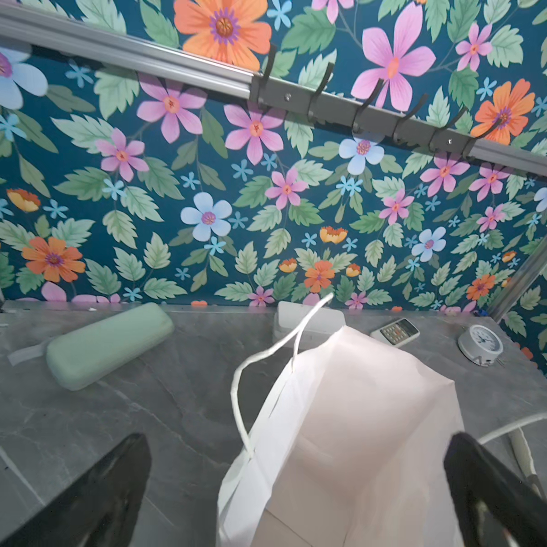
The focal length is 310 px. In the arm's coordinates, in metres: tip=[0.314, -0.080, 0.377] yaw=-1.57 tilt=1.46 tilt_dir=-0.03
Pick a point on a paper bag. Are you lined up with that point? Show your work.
Paper bag: at (334, 477)
Where the gripper would land if lowered straight down: below the picture
Error right in the picture ~ 0.139 m
Error up in the picture ~ 0.161 m
Picture right, in the arm's axes = (cos(yaw), sin(yaw)) = (cos(-1.57), sin(-1.57)) = (0.001, -1.000)
Picture up, in the arm's axes = (-sin(yaw), cos(yaw)) = (1.000, 0.001)
Move = error right * picture right + error up * picture up = 0.139 * (0.001, -1.000) + 0.161 * (1.000, 0.001) = (0.161, -0.139) m
Goal = tip + move = (0.314, -0.080) + (0.161, -0.139) = (0.475, -0.219) m
Length of the move = sqrt(0.161**2 + (-0.139)**2) = 0.213 m
Lined up (within 0.02 m)? 0.213 >= 0.02, so no
